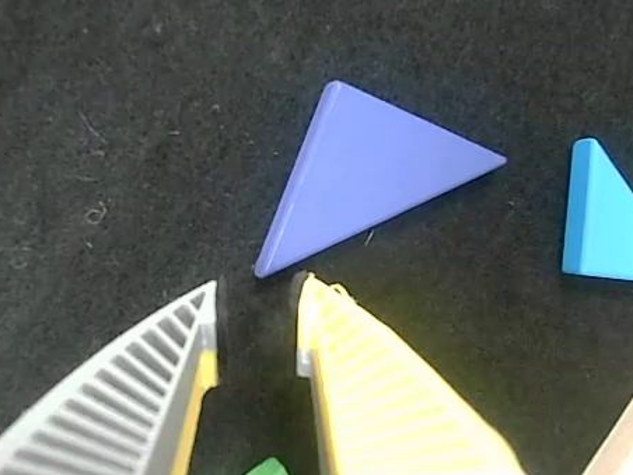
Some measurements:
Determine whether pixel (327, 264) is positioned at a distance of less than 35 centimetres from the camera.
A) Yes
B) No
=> A
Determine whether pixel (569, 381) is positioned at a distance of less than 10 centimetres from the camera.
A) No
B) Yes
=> A
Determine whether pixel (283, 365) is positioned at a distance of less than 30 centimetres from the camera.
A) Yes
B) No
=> A
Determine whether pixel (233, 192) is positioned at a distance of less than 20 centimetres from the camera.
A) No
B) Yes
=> B
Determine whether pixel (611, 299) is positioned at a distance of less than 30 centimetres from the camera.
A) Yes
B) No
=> A
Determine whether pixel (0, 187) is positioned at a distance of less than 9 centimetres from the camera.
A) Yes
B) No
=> B
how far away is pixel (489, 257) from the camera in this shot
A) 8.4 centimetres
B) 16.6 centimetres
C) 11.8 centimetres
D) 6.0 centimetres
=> B
